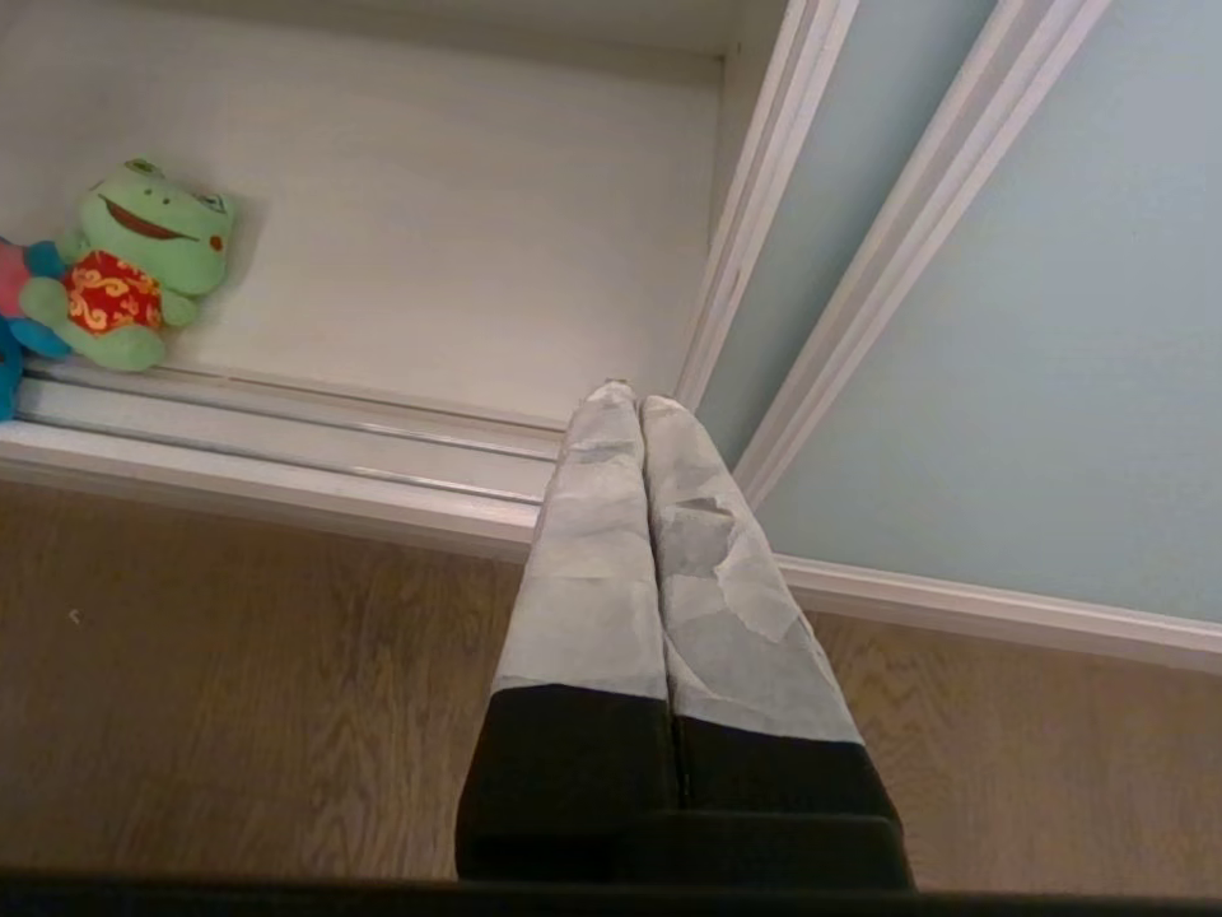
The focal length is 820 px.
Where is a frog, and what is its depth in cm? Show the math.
Location: (143, 243)
Opposite edges: (78, 351), (186, 189)
Apparent span = sqrt((186 - 78)^2 + (351 - 189)^2) = 195 px
Real span ≈ 17.1 cm
Distance = focal length * real span / apparent span = 820 * 17.1 / 195 = 71.9 cm
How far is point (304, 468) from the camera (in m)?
0.73
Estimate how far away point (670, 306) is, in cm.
81.1
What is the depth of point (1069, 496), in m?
0.53
